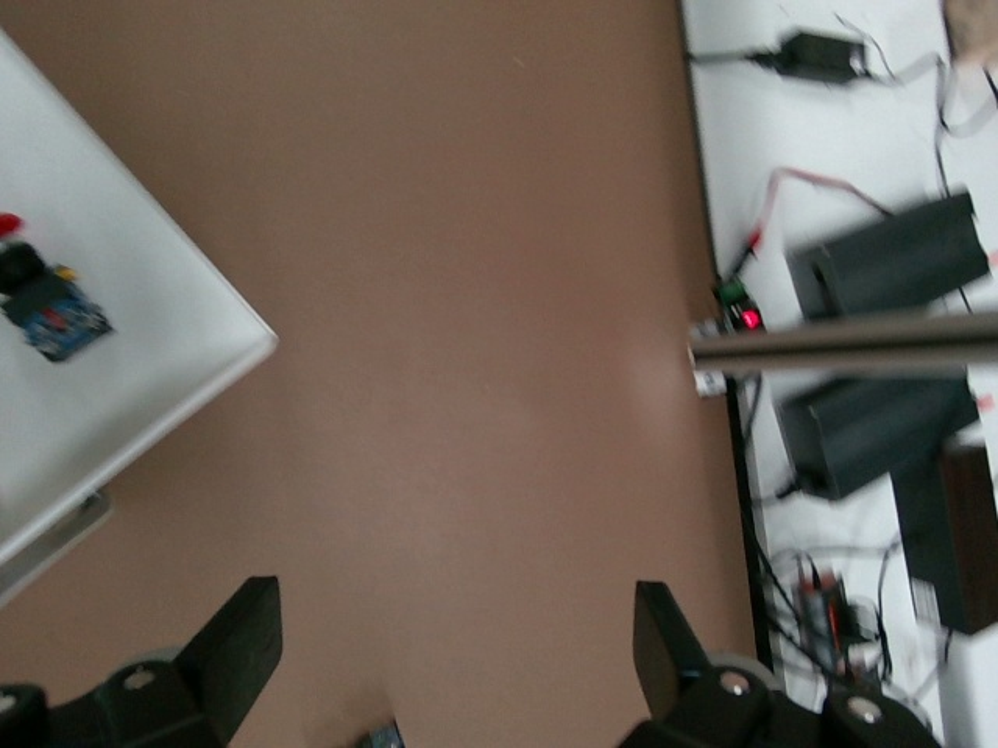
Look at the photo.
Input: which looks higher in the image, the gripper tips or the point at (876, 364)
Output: The point at (876, 364)
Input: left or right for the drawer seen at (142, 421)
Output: Left
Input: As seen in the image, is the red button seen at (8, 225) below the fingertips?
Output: No
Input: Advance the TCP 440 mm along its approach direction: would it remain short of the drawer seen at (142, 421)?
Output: No
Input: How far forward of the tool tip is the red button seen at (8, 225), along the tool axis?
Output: 19.1 cm
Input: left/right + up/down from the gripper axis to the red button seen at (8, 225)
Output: Left by 26.6 cm; up by 12.4 cm
